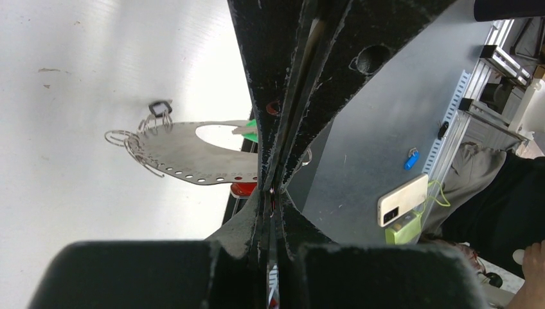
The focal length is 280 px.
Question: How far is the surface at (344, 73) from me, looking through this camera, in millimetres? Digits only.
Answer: 76

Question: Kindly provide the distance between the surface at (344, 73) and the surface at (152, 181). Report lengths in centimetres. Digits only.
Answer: 34.8

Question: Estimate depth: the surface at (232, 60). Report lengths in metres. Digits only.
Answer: 0.369

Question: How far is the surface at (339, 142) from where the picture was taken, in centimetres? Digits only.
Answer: 51.5

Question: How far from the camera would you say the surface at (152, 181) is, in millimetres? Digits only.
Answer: 368

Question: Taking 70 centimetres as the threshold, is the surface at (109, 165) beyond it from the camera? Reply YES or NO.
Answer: NO

